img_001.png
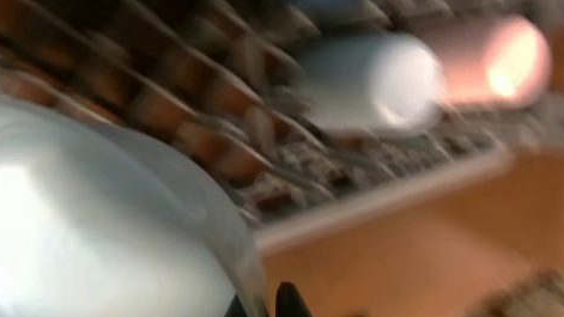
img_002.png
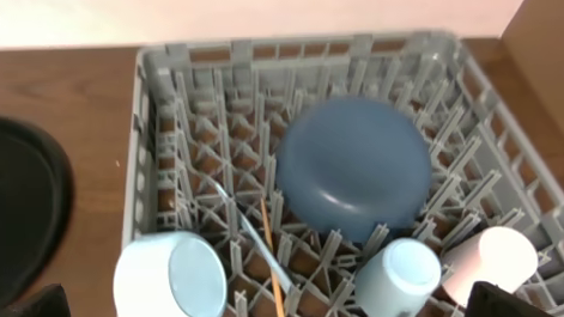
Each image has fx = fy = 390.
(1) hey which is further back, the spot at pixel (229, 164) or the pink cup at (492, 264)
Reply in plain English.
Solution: The more distant is the spot at pixel (229, 164).
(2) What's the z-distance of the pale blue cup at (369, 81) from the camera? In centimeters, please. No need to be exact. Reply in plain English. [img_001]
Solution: Estimated at 24 centimeters.
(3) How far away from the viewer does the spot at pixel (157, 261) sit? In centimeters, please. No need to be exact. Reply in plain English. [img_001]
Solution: 12 centimeters from the camera.
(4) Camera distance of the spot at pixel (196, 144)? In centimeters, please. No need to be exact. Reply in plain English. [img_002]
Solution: 56 centimeters or so.
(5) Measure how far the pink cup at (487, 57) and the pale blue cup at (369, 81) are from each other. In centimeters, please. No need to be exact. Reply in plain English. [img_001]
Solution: My estimate is 10 centimeters.
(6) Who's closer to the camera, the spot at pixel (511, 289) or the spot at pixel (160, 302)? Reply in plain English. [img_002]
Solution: The spot at pixel (160, 302) is closer to the camera.
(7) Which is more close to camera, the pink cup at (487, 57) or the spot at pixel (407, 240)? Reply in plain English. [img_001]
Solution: The pink cup at (487, 57), I think.
